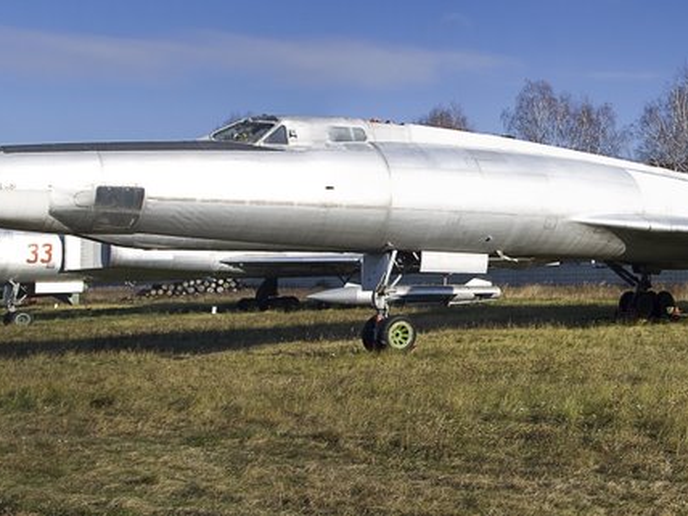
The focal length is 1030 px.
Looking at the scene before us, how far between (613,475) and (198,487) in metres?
1.95

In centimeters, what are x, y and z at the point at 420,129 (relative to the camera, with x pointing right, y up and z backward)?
(88, 147, -1175)

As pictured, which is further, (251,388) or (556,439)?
(251,388)

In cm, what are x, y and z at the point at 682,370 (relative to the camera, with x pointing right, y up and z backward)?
(285, -95, -850)

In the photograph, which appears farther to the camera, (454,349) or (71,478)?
(454,349)

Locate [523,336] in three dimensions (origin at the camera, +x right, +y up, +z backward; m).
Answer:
(2.24, -0.98, -12.75)

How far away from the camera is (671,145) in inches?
1683

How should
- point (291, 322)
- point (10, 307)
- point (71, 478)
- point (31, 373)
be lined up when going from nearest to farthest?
point (71, 478) < point (31, 373) < point (291, 322) < point (10, 307)

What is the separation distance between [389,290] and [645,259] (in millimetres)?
4628

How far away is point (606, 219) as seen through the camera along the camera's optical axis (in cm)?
1202

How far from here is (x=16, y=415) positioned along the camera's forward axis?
293 inches

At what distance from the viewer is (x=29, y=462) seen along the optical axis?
220 inches

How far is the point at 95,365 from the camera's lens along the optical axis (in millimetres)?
10741

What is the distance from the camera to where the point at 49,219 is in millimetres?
8614

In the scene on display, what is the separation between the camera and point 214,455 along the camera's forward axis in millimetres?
5677

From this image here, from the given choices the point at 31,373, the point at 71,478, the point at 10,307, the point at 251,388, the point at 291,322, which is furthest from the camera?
the point at 10,307

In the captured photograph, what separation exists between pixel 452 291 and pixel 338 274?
43.7ft

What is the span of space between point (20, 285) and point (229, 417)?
17.2 metres

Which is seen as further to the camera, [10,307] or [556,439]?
[10,307]

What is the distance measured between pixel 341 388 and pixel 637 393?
225 cm

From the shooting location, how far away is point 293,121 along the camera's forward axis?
10.4m

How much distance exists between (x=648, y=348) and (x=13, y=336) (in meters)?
9.68

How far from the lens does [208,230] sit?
31.2ft
